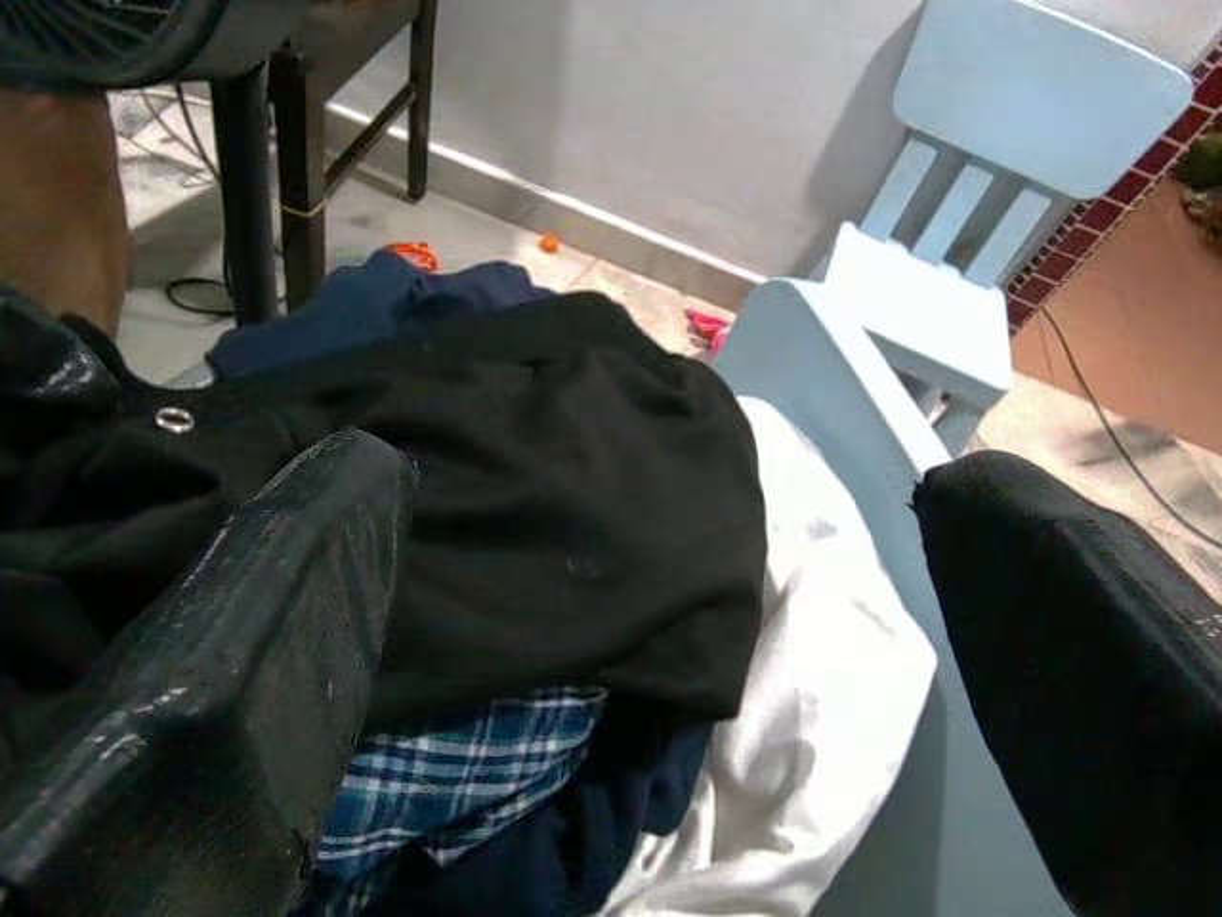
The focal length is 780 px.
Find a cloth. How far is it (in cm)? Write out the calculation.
Position in the image: (379, 300)
Edges: (225, 335), (510, 265)
Apparent size = sqrt((510 - 225)**2 + (335 - 265)**2) = 293 px
Actual size ~ 14.6 cm
Depth = focal length * actual size / apparent size = 780 * 14.6 / 293 = 38.9 cm
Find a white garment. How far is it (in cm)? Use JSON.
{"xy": [799, 772], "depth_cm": 27.8}
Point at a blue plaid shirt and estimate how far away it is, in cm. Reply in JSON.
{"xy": [443, 788], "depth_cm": 19.3}
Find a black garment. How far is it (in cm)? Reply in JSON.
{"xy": [1083, 639], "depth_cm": 7.0}
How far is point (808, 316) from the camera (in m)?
0.423
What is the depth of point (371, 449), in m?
0.093
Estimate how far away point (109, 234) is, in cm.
70.5
